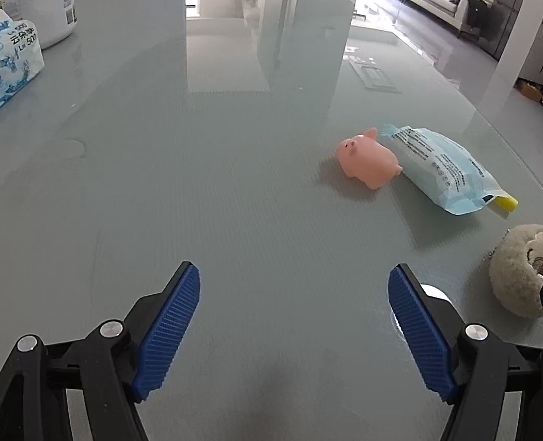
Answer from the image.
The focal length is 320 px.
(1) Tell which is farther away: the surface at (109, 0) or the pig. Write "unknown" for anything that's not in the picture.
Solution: surface at (109, 0)
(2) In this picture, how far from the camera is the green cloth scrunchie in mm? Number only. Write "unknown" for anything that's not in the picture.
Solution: unknown
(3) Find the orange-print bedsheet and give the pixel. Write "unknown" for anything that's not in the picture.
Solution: unknown
